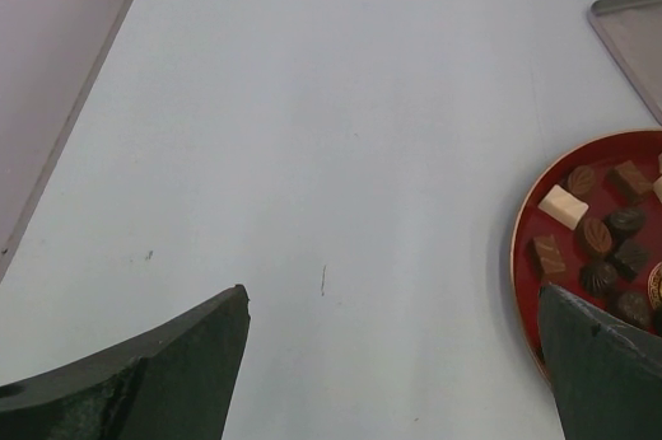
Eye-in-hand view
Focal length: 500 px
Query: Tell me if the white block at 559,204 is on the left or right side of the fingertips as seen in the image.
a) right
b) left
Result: a
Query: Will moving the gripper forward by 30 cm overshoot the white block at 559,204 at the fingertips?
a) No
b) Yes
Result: b
